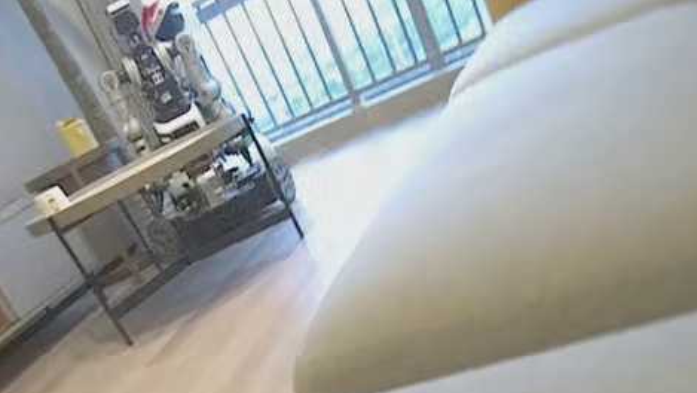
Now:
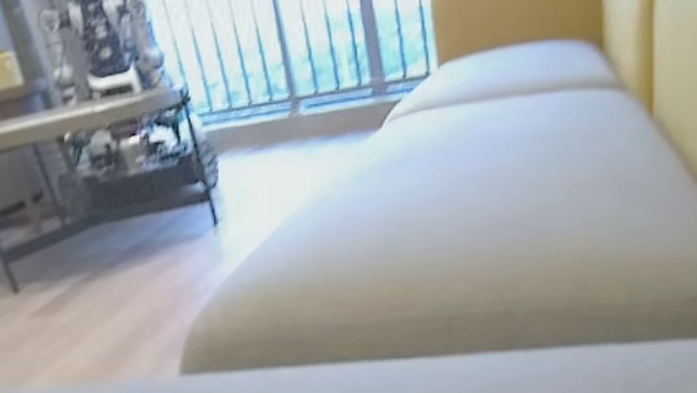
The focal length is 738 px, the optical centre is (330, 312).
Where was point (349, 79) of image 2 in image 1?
[405, 59]
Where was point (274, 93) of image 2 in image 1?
[332, 92]
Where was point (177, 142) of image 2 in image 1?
[249, 165]
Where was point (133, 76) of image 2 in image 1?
[195, 113]
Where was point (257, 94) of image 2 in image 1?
[317, 98]
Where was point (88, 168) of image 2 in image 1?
[172, 211]
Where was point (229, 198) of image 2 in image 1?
[310, 208]
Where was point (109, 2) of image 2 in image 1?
[159, 47]
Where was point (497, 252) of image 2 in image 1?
[602, 212]
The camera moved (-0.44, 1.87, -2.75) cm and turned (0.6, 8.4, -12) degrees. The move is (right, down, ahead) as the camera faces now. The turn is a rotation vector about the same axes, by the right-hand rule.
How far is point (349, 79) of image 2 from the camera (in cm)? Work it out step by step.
Match in image 1: (405, 59)
Lens distortion: small
With the camera's turn undone = (405, 59) rotated by (-0.6, -8.4, 12) degrees = (347, 79)
Disparity in x = 347 - 349 = -2 px, too small to triangulate
Depth by eye ≈ 322.6 cm
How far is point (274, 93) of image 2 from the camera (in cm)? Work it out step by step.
Match in image 1: (332, 92)
Lens distortion: small
With the camera's turn undone = (332, 92) rotated by (-0.6, -8.4, 12) degrees = (269, 93)
Disparity in x = 269 - 274 = -5 px, too small to triangulate
Depth by eye ≈ 336.1 cm
